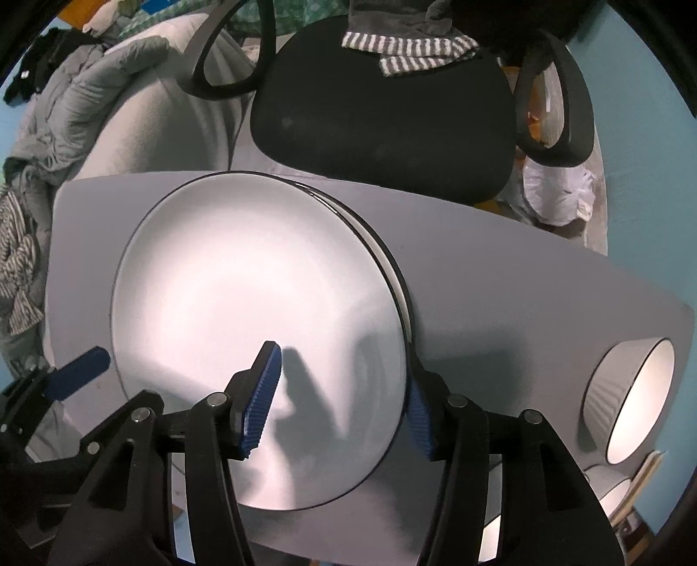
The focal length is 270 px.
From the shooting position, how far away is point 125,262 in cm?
12.1

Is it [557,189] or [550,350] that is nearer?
[550,350]

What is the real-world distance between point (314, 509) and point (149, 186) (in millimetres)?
323

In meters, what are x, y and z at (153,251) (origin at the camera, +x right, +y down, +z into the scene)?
(-0.106, -0.018, 0.127)

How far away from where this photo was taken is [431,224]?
0.15m

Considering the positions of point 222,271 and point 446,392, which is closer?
point 446,392

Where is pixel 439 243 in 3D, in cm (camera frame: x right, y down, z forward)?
(6.2, -2.4, 15.4)

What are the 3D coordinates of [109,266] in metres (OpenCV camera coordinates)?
(-0.222, -0.016, 0.191)

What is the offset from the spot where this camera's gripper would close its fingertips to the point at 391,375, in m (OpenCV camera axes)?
(0.022, 0.003, -0.022)

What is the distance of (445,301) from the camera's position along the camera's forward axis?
156 millimetres

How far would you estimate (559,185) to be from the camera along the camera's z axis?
1.382 ft

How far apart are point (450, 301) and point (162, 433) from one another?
0.16 meters

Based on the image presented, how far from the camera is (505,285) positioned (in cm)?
15.1

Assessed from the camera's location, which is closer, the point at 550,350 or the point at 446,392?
the point at 446,392

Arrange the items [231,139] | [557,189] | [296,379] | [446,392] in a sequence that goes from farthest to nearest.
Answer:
[231,139], [557,189], [296,379], [446,392]

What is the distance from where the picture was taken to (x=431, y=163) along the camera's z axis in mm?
362

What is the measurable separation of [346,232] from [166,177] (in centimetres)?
17.5

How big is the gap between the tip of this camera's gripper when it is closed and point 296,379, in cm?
2.7

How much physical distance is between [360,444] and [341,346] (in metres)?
0.05

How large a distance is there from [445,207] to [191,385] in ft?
0.62

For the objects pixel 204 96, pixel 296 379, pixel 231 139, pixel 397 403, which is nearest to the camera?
pixel 397 403

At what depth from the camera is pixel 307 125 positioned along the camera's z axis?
380 millimetres

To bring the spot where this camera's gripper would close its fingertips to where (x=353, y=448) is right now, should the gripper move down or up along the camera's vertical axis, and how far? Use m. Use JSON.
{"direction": "down", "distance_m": 0.044}

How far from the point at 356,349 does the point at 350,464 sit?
0.193 ft

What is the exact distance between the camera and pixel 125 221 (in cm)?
18.5

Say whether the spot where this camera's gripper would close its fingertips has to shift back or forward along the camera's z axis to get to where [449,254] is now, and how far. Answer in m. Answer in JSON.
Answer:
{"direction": "forward", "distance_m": 0.025}

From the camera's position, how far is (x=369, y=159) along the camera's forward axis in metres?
0.38
